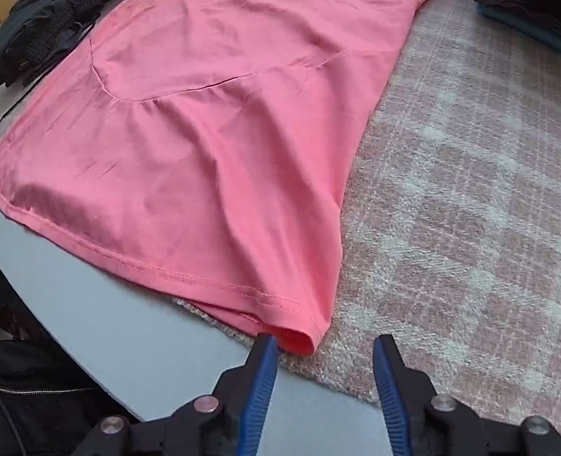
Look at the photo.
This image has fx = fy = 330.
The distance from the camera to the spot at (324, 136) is 17 centimetres.
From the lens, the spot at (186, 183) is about 18 centimetres away.
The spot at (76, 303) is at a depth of 17 centimetres.
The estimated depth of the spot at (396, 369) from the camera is 9 centimetres.
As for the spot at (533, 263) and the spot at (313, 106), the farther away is the spot at (313, 106).
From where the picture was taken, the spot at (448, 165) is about 16 centimetres away.
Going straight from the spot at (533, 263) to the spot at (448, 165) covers 7 centimetres.
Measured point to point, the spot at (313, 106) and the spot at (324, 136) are 2 centimetres apart.
